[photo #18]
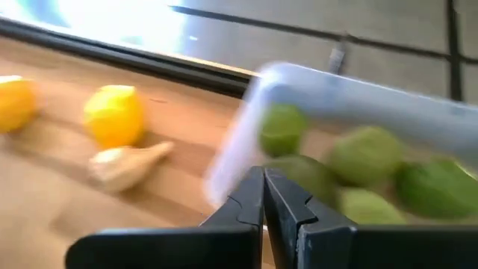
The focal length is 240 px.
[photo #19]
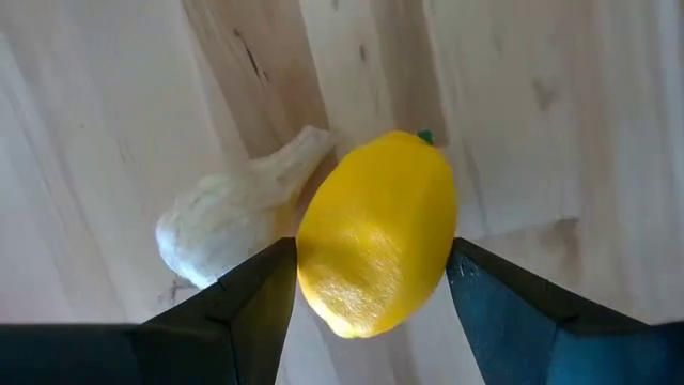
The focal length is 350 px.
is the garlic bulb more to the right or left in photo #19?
left
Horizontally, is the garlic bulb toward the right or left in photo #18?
left
